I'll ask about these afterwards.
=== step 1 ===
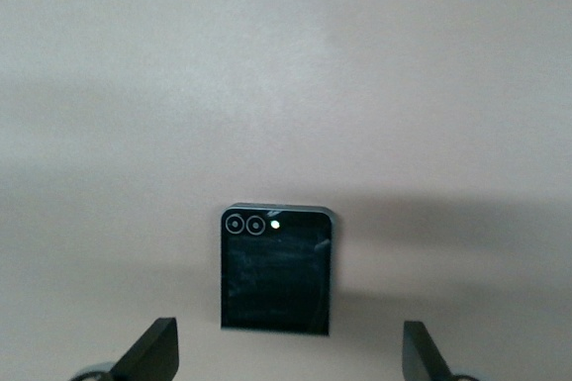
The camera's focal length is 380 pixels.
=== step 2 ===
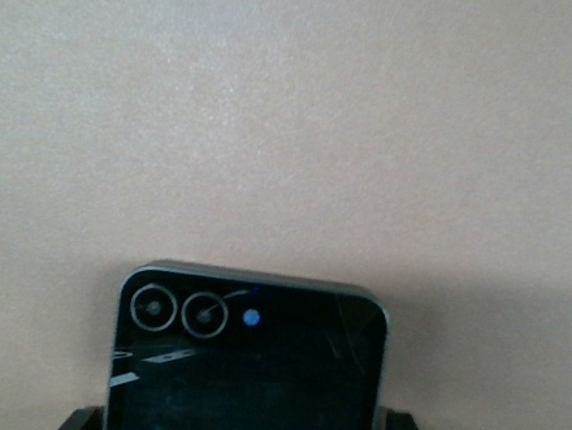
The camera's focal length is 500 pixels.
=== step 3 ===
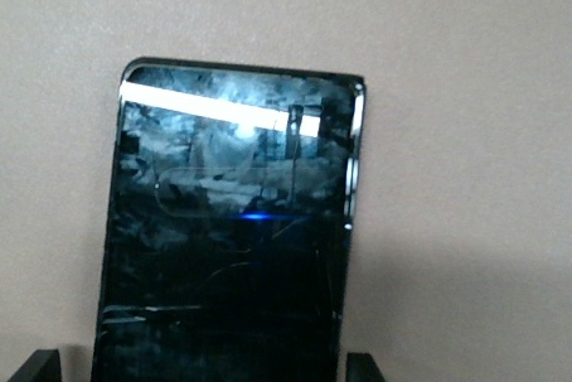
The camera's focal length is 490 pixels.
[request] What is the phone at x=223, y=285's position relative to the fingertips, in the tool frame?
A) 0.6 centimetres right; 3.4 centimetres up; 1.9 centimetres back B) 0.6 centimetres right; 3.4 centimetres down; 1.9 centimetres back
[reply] A) 0.6 centimetres right; 3.4 centimetres up; 1.9 centimetres back
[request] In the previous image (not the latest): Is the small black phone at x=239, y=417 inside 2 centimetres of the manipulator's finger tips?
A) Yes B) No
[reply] B) No
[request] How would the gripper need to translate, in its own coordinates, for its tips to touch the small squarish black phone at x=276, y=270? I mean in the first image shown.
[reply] 1.5 centimetres left; 0.1 centimetres up; 7.7 centimetres forward
